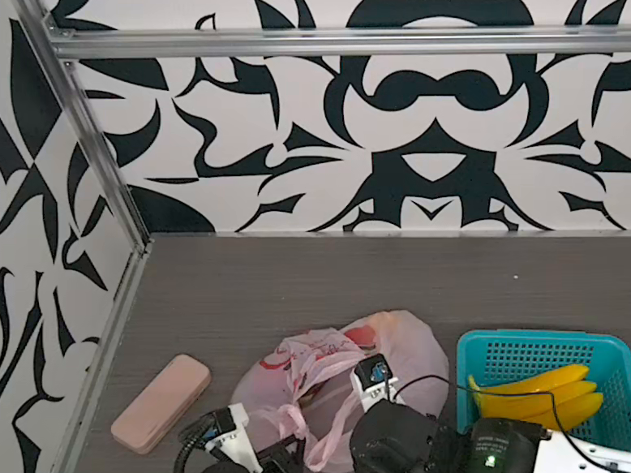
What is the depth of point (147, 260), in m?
1.236
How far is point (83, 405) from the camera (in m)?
1.053
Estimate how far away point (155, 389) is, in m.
0.978
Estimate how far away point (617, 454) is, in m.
0.492
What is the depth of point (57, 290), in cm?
100.7
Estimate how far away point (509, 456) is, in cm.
51.0
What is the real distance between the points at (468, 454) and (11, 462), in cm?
74.8
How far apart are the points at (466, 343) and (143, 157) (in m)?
0.694
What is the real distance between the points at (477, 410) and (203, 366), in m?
0.457
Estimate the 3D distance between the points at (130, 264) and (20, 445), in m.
0.453
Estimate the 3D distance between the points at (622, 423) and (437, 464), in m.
0.474
